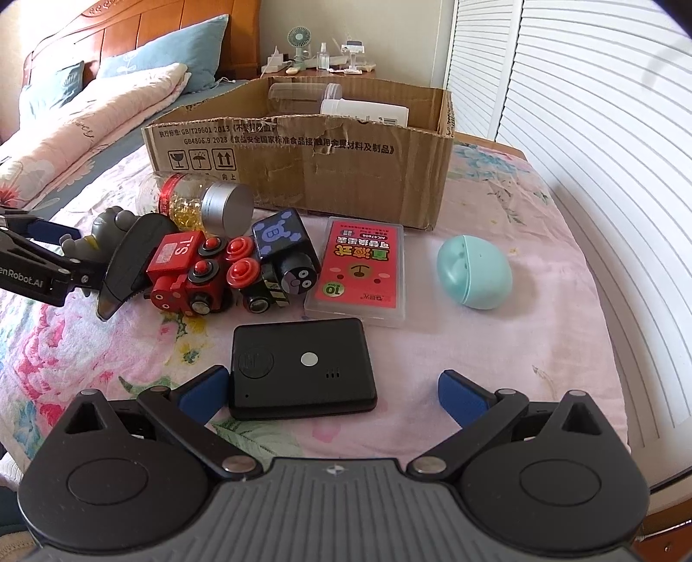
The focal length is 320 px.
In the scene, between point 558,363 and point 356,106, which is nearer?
point 558,363

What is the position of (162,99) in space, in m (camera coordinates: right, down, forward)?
(-0.593, -0.675, 0.835)

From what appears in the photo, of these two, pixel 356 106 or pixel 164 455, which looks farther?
pixel 356 106

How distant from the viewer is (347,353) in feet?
0.507

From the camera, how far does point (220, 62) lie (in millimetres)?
1052

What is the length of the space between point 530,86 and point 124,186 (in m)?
0.732

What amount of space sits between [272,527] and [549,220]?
1.060 feet

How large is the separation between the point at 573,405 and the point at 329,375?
10.5 cm

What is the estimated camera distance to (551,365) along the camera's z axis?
15.2cm

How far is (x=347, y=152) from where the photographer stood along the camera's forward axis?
197 millimetres

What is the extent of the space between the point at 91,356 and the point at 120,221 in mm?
92

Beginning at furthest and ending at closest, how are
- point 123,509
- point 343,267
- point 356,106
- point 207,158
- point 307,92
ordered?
point 307,92, point 356,106, point 207,158, point 343,267, point 123,509

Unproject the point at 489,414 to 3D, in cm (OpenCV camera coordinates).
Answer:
(4.0, 3.1, 7.5)

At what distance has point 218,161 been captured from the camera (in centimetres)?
22.5

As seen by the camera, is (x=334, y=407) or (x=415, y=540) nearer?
(x=415, y=540)

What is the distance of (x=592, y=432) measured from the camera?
0.060 metres

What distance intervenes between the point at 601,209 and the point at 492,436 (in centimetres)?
44.9

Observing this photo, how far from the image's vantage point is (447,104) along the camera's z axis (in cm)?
26.4

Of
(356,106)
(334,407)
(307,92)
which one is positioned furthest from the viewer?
(307,92)

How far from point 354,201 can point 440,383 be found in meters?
0.142

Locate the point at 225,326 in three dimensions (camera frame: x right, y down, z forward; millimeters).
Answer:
(-62, 17, 174)

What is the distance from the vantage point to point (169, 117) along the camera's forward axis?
24.0 centimetres

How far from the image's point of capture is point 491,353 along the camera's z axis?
161mm
